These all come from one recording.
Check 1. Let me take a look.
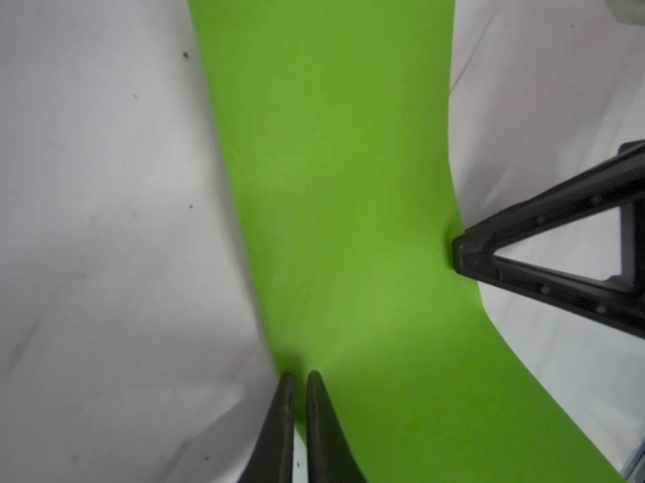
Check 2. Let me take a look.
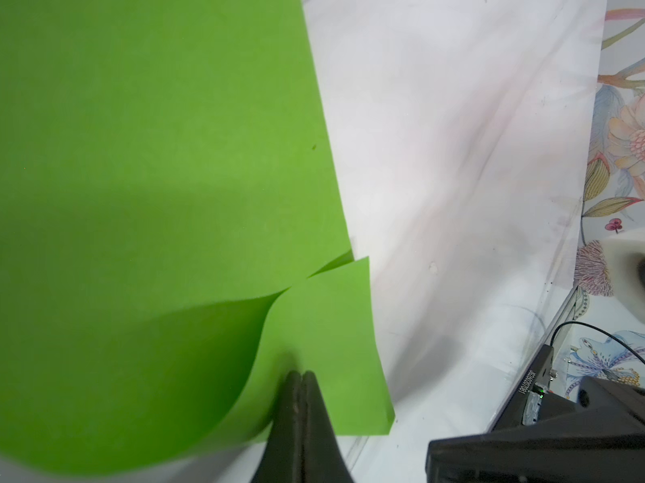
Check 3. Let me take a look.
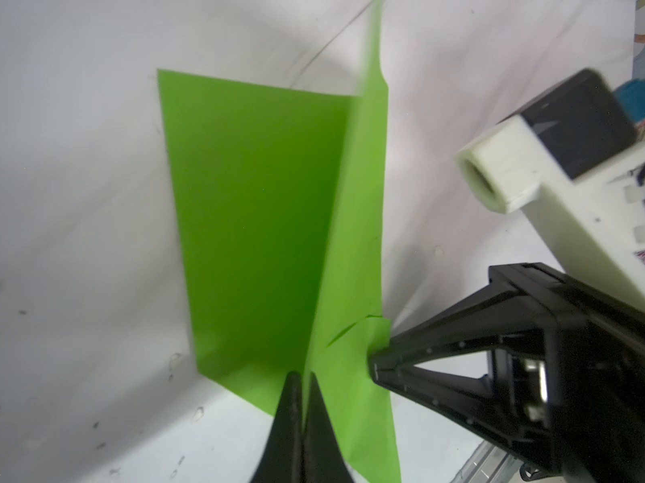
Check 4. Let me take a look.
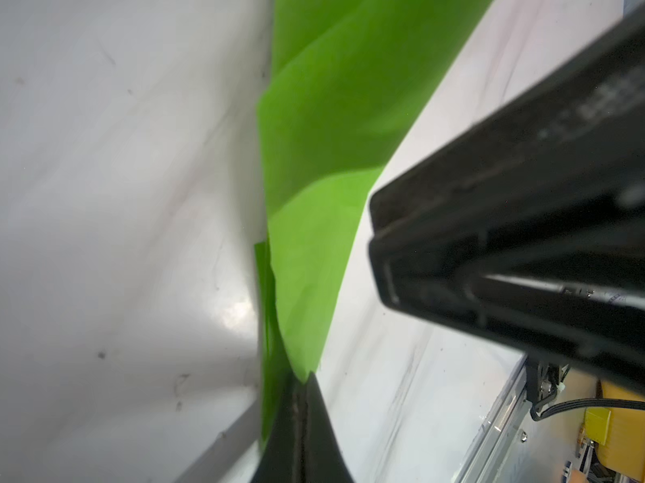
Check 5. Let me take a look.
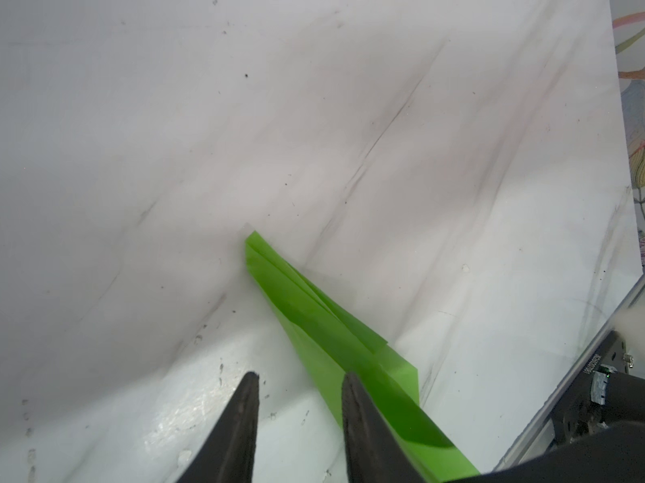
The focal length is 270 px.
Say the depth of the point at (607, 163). ~0.418 meters
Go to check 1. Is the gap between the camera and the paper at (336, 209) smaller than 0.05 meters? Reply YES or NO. NO
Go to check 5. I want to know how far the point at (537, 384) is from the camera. ~0.307 meters
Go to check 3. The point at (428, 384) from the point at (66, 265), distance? ~0.159 meters
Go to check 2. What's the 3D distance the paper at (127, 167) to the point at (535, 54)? ~0.290 meters
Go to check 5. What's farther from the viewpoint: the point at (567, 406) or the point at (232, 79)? the point at (567, 406)
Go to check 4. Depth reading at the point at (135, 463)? ~0.068 meters
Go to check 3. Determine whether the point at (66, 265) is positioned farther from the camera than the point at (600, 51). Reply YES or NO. NO
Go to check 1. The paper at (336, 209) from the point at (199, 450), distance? ~0.086 meters
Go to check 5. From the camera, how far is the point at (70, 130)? ~0.101 meters
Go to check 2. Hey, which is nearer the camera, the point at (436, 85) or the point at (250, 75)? the point at (250, 75)
